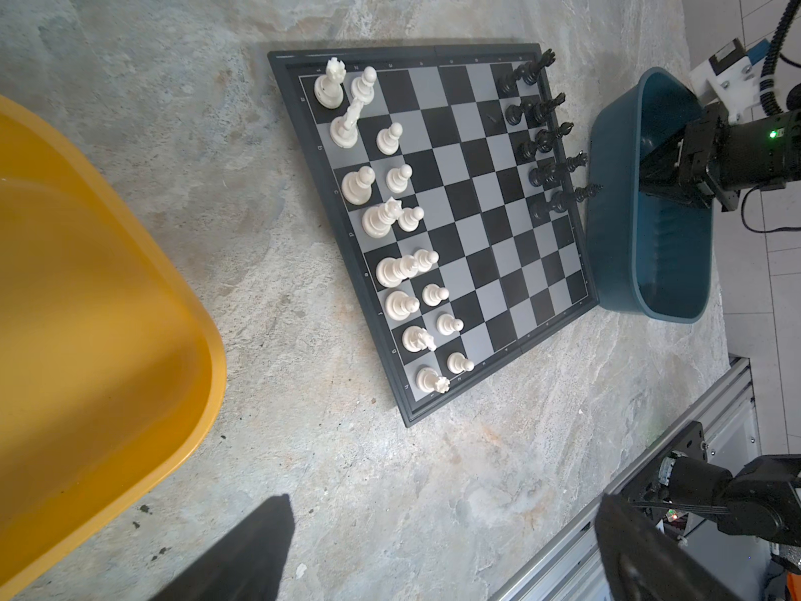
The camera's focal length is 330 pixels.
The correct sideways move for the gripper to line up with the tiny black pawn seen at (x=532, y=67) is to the right.
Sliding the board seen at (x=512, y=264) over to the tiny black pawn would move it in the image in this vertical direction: up.
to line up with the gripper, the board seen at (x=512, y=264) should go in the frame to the left.
